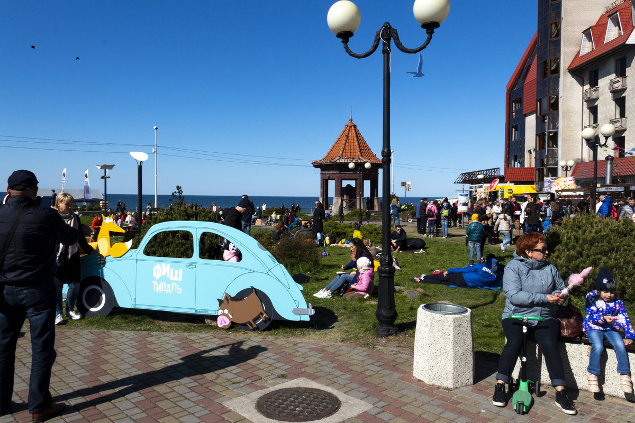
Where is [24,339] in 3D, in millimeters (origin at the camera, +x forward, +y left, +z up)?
(6152, 3875, -1695)

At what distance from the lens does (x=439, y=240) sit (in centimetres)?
1948

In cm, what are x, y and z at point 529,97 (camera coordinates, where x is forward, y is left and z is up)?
(4569, -2079, 1118)

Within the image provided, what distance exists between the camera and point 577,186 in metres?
30.1

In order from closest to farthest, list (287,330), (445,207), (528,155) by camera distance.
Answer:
(287,330)
(445,207)
(528,155)

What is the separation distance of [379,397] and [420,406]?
0.41m

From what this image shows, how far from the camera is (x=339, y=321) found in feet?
23.8

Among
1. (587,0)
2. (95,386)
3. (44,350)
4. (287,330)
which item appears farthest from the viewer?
(587,0)

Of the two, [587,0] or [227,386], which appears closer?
[227,386]

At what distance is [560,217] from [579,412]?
569 inches

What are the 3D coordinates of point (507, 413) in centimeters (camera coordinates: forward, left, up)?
(417, -170, -181)

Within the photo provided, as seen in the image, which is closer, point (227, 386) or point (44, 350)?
point (44, 350)

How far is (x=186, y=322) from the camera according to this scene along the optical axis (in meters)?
7.22

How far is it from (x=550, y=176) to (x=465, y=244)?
26.0 metres

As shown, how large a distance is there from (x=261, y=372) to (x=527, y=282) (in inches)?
115

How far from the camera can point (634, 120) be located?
97.5 ft

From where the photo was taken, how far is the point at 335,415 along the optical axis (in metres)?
4.12

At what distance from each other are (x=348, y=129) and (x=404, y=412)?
36.7 meters

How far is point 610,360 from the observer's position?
4.47 metres

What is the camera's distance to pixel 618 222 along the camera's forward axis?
7.65m

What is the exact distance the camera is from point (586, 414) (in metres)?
4.12

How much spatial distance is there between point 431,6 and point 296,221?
16369 mm

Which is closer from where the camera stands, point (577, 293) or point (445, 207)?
point (577, 293)
